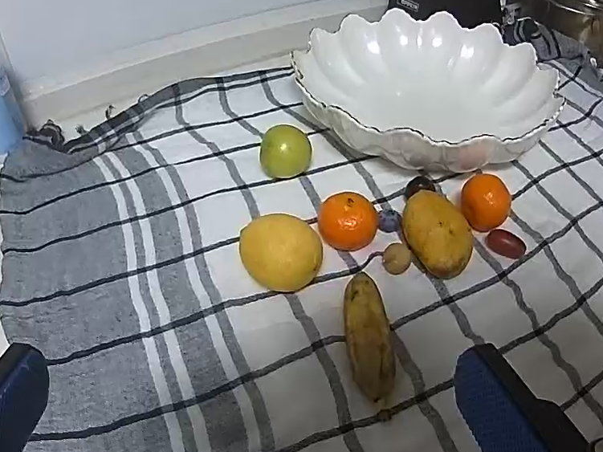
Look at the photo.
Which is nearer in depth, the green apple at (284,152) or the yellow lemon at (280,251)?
The yellow lemon

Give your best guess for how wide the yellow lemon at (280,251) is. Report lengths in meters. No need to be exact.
Approximately 0.06 meters

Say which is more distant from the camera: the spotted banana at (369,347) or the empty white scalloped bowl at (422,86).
The empty white scalloped bowl

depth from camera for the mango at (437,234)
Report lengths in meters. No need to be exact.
Approximately 0.35 meters

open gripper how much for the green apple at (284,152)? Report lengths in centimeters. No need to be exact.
Approximately 5 centimeters

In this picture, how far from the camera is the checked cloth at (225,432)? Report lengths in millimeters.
Approximately 288 millimeters

